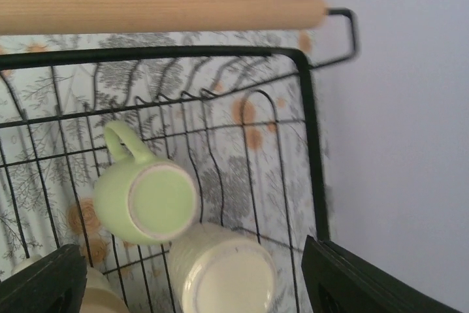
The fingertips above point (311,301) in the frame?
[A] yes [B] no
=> A
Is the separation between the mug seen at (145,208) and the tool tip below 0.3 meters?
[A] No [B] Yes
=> B
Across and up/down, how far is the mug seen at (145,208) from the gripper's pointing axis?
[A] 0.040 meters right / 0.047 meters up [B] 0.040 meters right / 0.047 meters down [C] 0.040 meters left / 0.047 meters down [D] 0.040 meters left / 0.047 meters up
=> C
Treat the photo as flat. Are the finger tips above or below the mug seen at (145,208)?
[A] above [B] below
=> B
